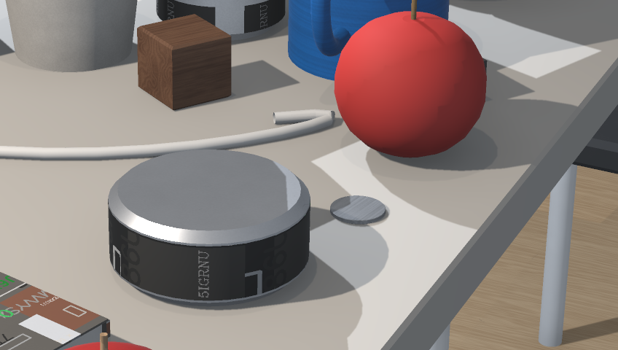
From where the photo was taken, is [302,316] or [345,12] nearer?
[302,316]

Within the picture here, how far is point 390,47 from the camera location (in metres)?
0.904

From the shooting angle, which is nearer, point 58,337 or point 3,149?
point 58,337

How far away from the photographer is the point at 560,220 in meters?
2.271

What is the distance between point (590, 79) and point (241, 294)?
0.996 feet

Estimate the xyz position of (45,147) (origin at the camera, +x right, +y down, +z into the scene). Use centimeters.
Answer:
(-12.4, -1.3, 92.7)

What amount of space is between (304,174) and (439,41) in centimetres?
8.8

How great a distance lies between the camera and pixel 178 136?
0.955 m

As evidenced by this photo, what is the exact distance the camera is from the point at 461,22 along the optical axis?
3.607 feet

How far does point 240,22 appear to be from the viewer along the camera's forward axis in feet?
3.472

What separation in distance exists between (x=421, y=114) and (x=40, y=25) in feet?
0.738

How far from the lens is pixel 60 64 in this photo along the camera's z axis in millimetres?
1021

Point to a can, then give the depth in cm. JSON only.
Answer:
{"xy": [209, 227], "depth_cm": 79.3}

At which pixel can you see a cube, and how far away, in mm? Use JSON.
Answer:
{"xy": [184, 61], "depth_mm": 973}

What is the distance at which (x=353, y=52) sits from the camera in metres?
0.915

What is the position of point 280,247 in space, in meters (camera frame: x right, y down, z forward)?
(-0.011, 0.030, 0.804)

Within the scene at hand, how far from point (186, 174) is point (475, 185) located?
150 millimetres

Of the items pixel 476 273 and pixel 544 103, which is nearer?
pixel 476 273

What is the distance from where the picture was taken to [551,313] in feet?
7.628
